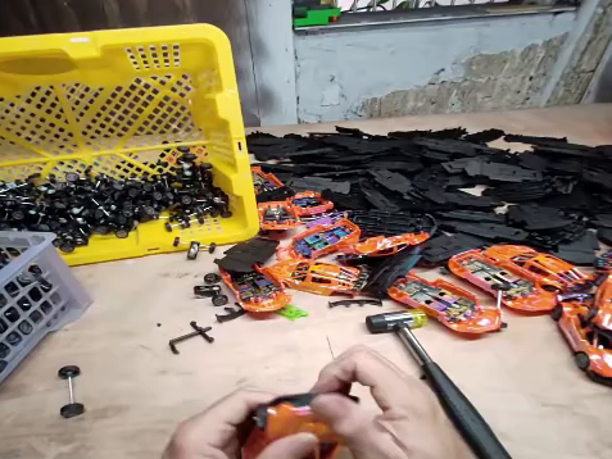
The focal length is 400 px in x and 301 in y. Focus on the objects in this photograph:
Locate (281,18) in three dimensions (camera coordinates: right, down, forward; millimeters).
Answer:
(-117, -1164, 1811)

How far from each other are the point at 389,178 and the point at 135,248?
19.02 inches

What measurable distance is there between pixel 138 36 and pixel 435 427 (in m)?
0.554

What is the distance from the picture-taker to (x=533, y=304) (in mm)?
468

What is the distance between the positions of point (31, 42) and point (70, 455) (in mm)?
550

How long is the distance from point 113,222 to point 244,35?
64.39 inches

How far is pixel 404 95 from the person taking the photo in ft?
7.175

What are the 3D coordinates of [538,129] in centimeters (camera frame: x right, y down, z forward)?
(55.5, -31.4, 108.7)

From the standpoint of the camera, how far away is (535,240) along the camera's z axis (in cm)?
59.4

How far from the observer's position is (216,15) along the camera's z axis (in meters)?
1.775

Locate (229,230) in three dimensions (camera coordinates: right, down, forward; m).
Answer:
(-0.123, 0.005, 0.619)

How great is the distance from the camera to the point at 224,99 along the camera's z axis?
1.668ft

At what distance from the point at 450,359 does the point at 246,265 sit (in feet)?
0.884

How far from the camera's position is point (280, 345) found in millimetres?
417

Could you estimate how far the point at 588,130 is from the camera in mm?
1076

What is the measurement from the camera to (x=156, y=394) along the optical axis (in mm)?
353

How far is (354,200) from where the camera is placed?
697 mm
